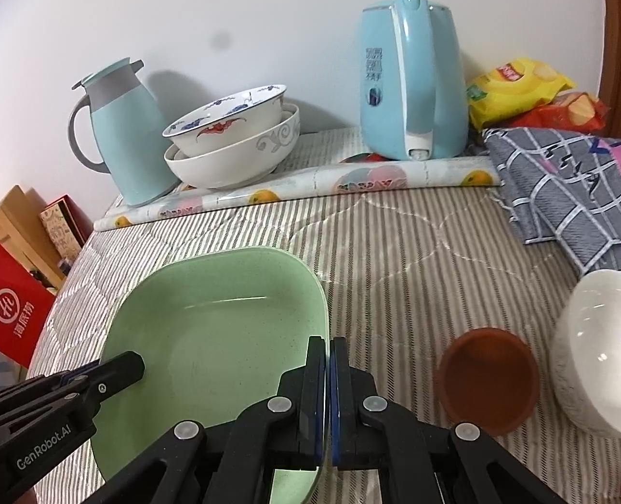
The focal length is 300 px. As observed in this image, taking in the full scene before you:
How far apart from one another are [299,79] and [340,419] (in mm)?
471

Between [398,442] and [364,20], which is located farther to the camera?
[364,20]

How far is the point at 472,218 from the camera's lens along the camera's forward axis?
27.1 cm

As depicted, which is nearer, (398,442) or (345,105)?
(398,442)

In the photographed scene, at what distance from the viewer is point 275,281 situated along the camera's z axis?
0.550 ft

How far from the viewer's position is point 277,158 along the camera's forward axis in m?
0.348

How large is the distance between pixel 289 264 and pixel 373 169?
0.199 metres

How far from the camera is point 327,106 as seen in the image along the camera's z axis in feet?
1.461

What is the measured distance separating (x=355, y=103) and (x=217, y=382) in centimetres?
44.4

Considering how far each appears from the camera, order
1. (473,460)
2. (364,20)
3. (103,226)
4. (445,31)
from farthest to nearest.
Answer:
(103,226), (364,20), (445,31), (473,460)

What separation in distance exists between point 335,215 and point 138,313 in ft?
0.707

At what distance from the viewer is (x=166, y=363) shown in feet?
0.533

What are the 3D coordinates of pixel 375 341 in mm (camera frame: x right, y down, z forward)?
(48, 67, 211)

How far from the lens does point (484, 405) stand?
5.66 inches

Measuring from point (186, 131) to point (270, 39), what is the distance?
0.213 metres

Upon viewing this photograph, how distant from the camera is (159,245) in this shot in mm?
356

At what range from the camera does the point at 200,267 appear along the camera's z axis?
0.173 m

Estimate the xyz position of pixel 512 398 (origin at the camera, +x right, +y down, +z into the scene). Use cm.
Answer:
(12.6, 9.0, 13.7)

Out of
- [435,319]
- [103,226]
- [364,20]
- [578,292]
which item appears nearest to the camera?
[578,292]

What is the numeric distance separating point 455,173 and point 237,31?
380 millimetres

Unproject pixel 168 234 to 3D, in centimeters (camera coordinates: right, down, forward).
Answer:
(-19.0, -2.6, 36.5)

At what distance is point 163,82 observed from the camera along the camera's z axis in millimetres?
414

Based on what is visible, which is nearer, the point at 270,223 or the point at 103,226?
the point at 270,223
